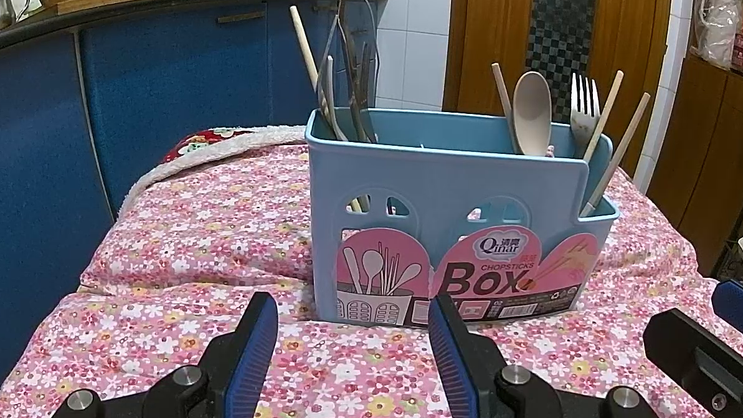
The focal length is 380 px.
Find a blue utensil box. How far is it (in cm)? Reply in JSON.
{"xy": [468, 218], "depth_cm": 18.7}
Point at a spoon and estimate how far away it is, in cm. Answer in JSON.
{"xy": [533, 100], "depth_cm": 21.4}
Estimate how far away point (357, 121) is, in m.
0.211
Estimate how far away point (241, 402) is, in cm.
7.6
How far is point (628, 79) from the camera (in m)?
1.140
